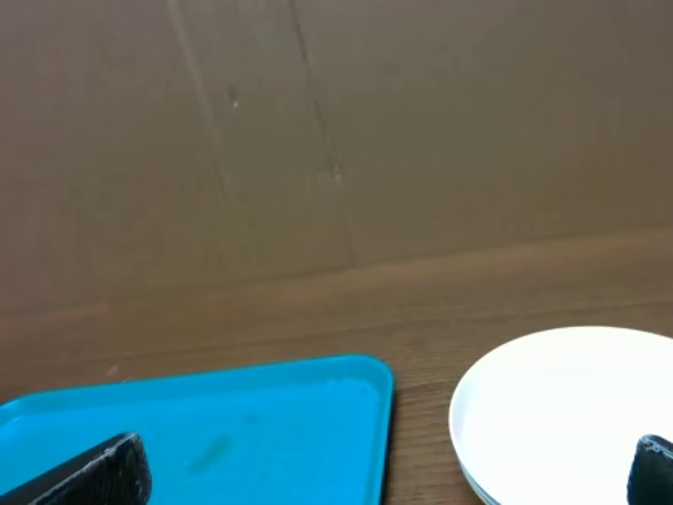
The left/right gap between the gripper fingers and the tray @ column 264, row 434 measures 96 mm to the left.
Relative to the gripper, the white plate @ column 574, row 389 is on the right.
The tray @ column 264, row 434 has a depth from the camera of 390 mm.
Projected onto the approach axis, the distance from the fingertips to the white plate @ column 574, row 389 comes to 218 mm.
